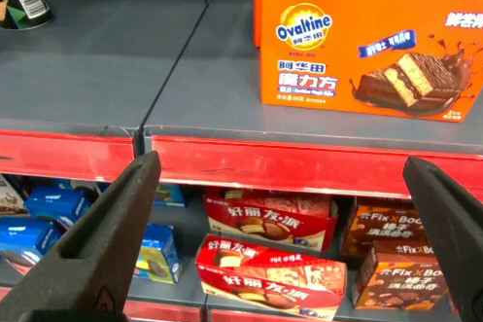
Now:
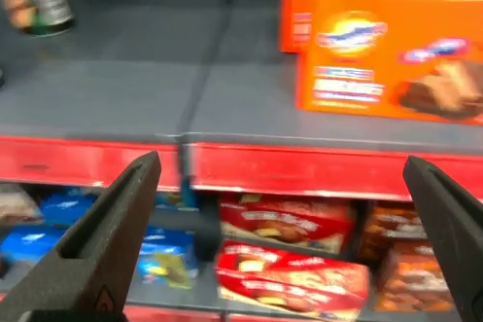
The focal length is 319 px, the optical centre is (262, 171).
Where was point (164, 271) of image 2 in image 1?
[146, 265]
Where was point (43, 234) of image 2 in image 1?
[26, 227]
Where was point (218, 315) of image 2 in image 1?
[200, 310]
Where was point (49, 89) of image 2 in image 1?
[17, 82]
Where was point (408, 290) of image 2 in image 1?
[388, 288]
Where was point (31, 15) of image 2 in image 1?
[5, 7]
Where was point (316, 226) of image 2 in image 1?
[298, 223]
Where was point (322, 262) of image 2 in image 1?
[299, 258]
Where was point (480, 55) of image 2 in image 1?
[428, 48]
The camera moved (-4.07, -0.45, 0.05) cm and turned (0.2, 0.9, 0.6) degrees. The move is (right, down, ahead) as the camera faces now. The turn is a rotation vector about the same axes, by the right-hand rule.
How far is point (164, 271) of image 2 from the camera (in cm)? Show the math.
In image 1: (146, 265)
Lens distortion: small
Without the rotation = (146, 265) rotated by (-0.2, -0.9, -0.6) degrees = (141, 268)
Parallax in x = 141 − 164 = -23 px
Pixels from centre = 141 − 262 = -121 px
Depth = (focal length × move right − pixels from centre × move ahead) / parallax = (319 × (-4.07) − (-121) × 0.05) / (-23) = (-1298.33 − (-6.05)) / (-23) = -1292.28 / (-23) = 56.2 cm
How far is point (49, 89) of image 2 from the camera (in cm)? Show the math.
In image 1: (17, 82)
Lens distortion: small
Without the rotation = (17, 82) rotated by (-0.2, -0.9, -0.6) degrees = (8, 85)
Parallax in x = 8 − 49 = -41 px
Pixels from centre = 8 − 262 = -254 px
Depth = (focal length × move right − pixels from centre × move ahead) / parallax = (319 × (-4.07) − (-254) × 0.05) / (-41) = (-1298.33 − (-12.7)) / (-41) = -1285.63 / (-41) = 31.4 cm
